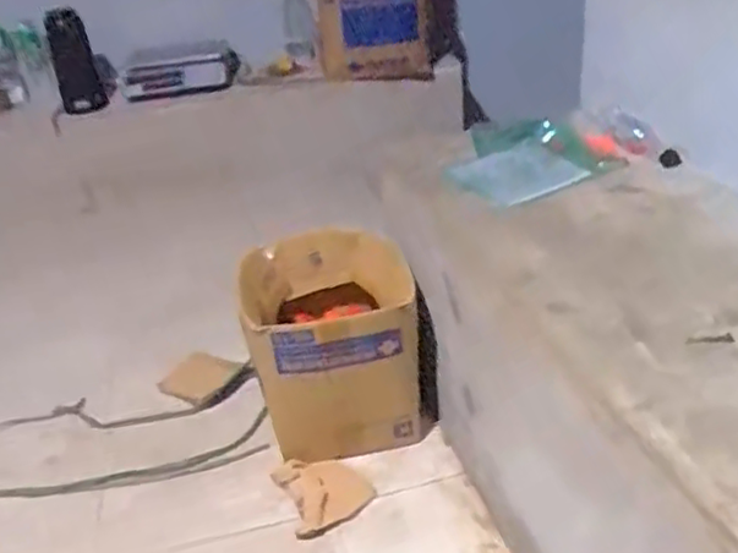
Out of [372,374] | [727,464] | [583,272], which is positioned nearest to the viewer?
[727,464]

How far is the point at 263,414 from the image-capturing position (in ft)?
5.150

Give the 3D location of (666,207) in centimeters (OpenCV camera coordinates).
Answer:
(47.1, -11.0, 121.5)

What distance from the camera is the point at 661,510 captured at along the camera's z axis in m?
0.777

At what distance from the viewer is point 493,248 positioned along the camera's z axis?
1.289 metres

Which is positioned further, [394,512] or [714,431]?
[394,512]

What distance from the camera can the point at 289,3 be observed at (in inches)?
97.20

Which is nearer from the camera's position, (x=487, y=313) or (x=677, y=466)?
(x=677, y=466)

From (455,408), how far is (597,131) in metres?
0.606

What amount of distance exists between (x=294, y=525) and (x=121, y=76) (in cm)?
198.1

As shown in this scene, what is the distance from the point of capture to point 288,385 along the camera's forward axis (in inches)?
55.04

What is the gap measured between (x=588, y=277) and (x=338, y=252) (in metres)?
0.588

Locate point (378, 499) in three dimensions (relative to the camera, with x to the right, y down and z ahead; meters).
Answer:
(0.017, 0.395, 1.355)

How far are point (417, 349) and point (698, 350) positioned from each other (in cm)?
59.8

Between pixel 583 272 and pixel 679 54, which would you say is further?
pixel 679 54

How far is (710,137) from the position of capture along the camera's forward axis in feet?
5.211

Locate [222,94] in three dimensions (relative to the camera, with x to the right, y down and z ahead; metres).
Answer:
(-0.535, -0.663, 2.794)

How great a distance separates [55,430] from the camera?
1.619 m

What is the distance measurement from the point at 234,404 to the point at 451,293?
0.557m

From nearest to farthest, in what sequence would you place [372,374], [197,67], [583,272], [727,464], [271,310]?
1. [727,464]
2. [583,272]
3. [372,374]
4. [271,310]
5. [197,67]

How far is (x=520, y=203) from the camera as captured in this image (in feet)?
4.266

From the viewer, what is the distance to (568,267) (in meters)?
1.259

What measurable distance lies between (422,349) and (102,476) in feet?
2.208
